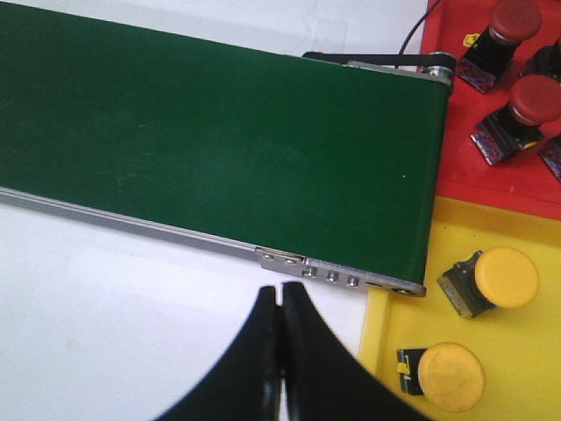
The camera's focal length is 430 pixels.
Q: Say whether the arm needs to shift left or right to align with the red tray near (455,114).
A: Right.
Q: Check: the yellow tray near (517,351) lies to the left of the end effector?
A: No.
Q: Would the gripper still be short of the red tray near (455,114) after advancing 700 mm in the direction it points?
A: No.
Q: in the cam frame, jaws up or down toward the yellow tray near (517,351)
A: Down.
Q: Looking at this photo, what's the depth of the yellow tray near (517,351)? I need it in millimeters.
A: 325 mm.
